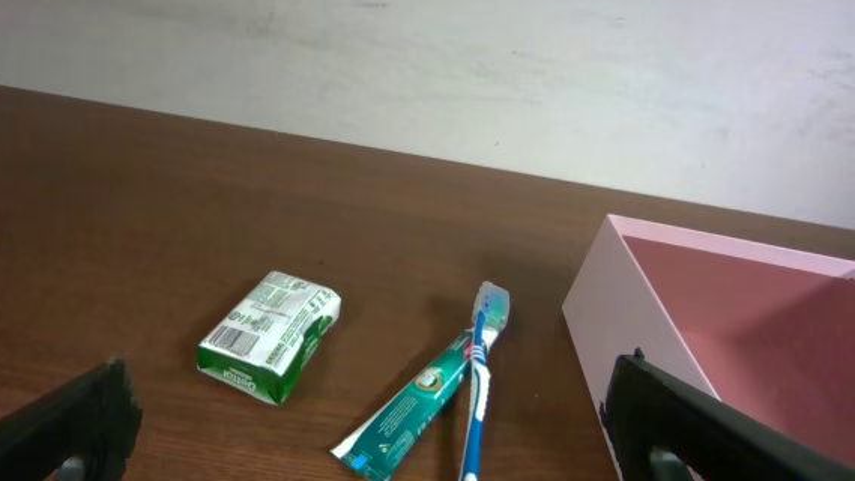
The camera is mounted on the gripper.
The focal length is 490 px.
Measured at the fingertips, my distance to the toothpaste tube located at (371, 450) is 19 cm.
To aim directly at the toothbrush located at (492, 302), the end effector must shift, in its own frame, down.
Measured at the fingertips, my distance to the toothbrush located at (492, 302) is 26 cm.
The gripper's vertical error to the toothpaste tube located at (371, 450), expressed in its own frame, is 15 cm down.
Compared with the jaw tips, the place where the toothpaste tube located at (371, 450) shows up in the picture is lower.
